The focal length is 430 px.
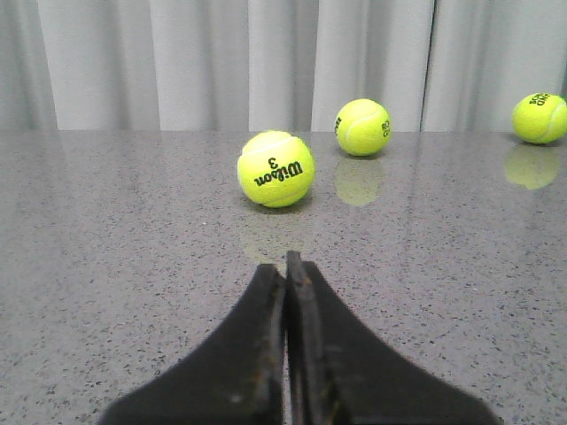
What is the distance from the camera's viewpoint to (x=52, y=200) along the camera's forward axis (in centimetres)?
43.5

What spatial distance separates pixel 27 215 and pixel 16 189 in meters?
0.086

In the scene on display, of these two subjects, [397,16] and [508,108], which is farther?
[508,108]

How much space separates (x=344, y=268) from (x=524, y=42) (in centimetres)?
51.4

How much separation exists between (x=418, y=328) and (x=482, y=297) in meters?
0.057

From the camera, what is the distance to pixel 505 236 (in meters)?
0.351

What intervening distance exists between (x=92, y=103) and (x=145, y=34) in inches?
5.46

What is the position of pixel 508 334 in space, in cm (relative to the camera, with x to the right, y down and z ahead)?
(12.6, 7.9, 24.6)

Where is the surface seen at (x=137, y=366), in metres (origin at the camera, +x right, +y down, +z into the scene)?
(-0.075, 0.089, 0.225)

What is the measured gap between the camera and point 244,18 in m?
0.617

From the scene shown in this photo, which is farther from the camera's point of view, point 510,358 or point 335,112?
point 335,112

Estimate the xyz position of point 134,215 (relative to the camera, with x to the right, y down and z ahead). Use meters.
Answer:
(-0.137, 0.021, 0.398)

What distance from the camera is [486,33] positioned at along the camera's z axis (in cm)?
63.8

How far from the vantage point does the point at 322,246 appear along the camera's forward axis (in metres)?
0.340

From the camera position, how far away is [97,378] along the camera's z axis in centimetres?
21.8

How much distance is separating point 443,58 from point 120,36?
472 mm

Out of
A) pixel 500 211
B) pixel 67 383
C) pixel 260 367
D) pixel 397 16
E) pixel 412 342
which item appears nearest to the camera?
pixel 260 367

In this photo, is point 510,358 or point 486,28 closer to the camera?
point 510,358

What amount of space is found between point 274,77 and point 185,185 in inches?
10.15

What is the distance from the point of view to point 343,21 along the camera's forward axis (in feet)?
2.003

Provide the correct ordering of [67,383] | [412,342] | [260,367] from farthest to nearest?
[412,342] > [67,383] > [260,367]

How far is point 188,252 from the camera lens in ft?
1.092

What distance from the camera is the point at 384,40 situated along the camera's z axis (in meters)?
0.630
